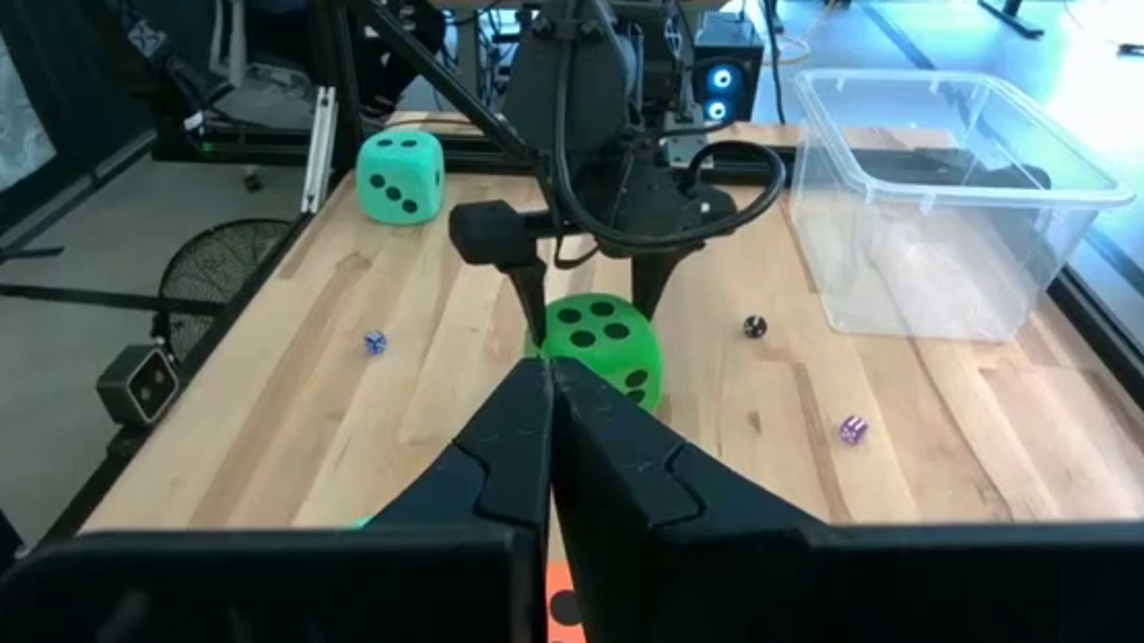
**Question:** Is the teal die @ (x=400, y=159) a place that the green die @ (x=602, y=334) reaches by moving closer to the camera or farther from the camera?
**Answer:** farther

**Question:** Horizontally in the photo, is the path from the teal die @ (x=400, y=159) to the green die @ (x=602, y=334) to the right or to the left?
**Answer:** right

**Question:** Considering only width, is the teal die @ (x=400, y=159) too wide to pass between fingers opened to 5 cm? True or false?
**Answer:** True.

**Question:** vertically in the picture, does the green die @ (x=602, y=334) go down or up to reach the teal die @ (x=400, y=159)?
**Answer:** up

